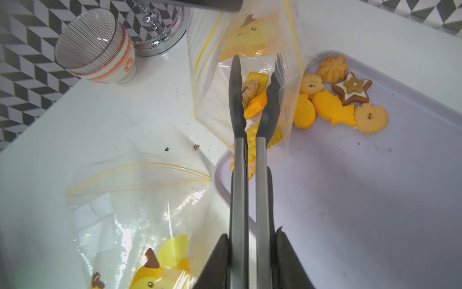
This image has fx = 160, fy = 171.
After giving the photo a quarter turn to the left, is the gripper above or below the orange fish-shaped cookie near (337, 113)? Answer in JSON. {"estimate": "below"}
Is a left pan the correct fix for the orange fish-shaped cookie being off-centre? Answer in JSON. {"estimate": "no"}
